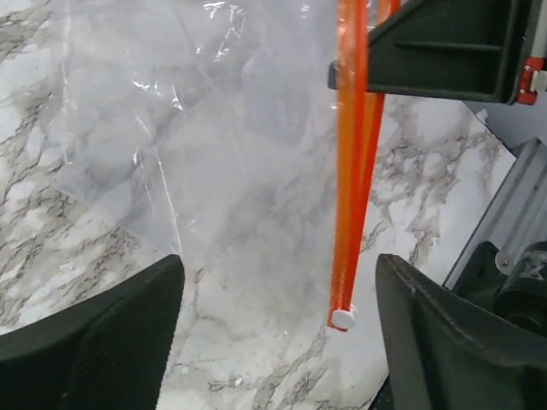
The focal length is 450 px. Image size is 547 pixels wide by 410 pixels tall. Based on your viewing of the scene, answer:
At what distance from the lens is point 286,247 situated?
432mm

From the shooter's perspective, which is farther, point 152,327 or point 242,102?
point 242,102

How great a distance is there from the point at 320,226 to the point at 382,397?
0.173 m

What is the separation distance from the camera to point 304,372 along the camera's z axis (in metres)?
0.396

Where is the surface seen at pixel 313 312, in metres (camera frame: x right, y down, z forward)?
(0.038, 0.101, 0.419)

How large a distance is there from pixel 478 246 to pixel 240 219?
0.962 ft

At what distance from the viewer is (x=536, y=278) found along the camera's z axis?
0.363 meters

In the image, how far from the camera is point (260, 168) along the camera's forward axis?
451 millimetres

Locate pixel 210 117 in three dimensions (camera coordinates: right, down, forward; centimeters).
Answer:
(-6.2, -8.7, 45.0)

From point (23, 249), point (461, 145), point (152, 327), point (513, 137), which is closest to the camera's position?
point (152, 327)

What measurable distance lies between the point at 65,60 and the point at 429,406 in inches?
16.96

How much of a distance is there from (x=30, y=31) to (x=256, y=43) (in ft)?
0.723

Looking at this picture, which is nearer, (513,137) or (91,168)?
(91,168)

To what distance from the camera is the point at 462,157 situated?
56.1 centimetres

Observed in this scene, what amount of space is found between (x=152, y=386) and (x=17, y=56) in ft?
1.269

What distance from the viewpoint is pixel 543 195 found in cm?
59.3

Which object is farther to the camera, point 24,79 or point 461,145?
point 461,145

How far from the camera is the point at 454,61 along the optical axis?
208mm

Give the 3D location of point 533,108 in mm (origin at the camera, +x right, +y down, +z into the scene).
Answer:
(357, -132, 592)

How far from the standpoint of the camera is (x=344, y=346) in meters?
0.418

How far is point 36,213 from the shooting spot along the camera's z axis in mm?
365

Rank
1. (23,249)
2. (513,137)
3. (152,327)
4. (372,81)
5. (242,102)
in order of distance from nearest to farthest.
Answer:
(152,327), (372,81), (23,249), (242,102), (513,137)

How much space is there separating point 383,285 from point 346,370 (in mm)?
306
